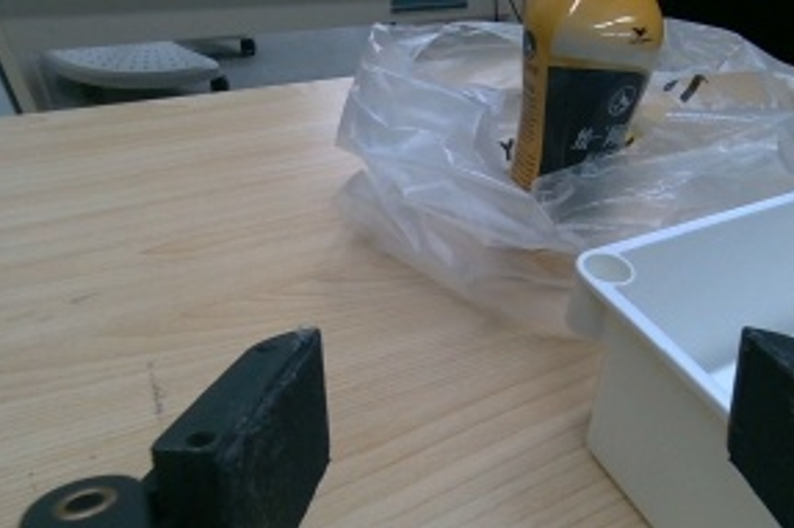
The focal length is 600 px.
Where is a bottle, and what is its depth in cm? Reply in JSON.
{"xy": [590, 37], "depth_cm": 22.9}
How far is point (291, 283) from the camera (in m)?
0.295
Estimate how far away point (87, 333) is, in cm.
25.8
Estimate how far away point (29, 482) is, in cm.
20.6
